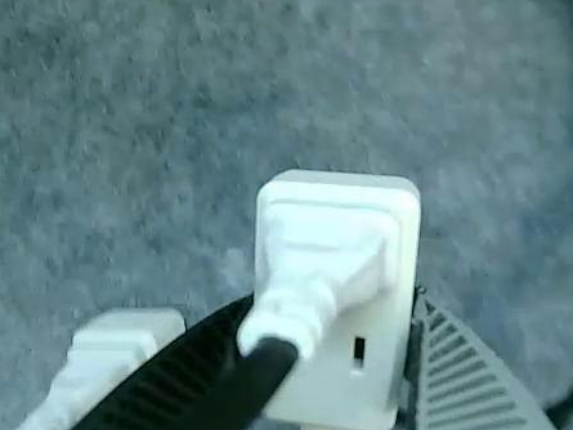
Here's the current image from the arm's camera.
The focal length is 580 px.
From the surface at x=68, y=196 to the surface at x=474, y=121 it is 5.3 inches.
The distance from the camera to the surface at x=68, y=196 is 7.9 inches.
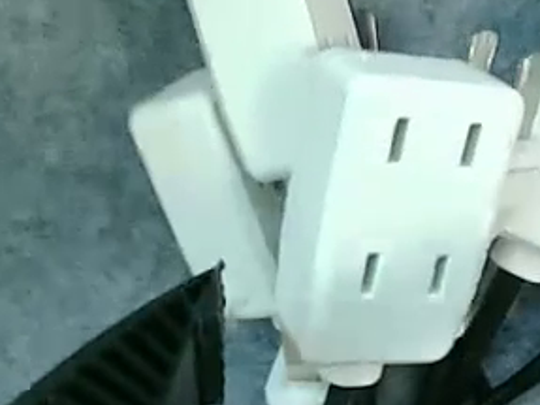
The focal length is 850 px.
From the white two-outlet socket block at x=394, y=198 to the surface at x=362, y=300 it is 0.7 inches.
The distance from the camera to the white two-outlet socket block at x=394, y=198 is 5.2 inches.
